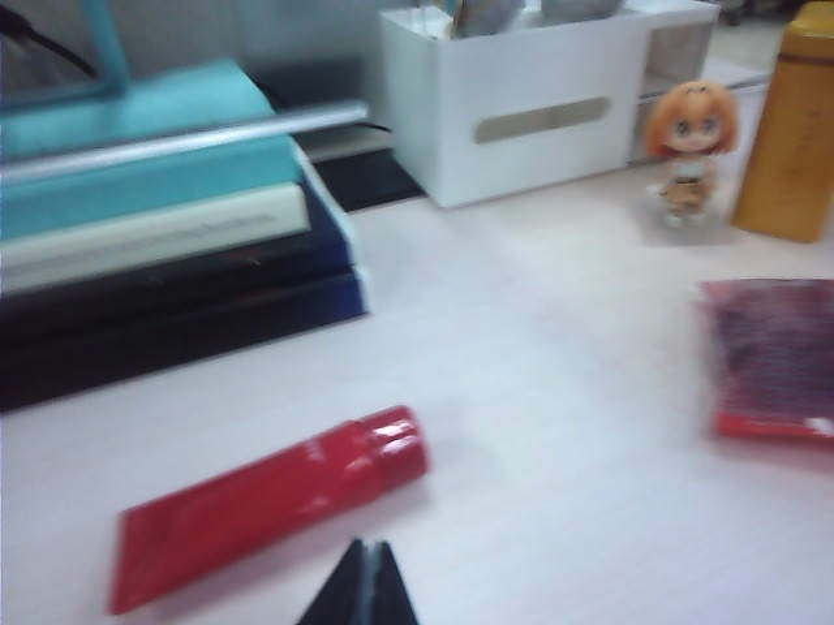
The width across the red tube works out to 0.03 m.
The red tube sits 0.23 m from the camera.
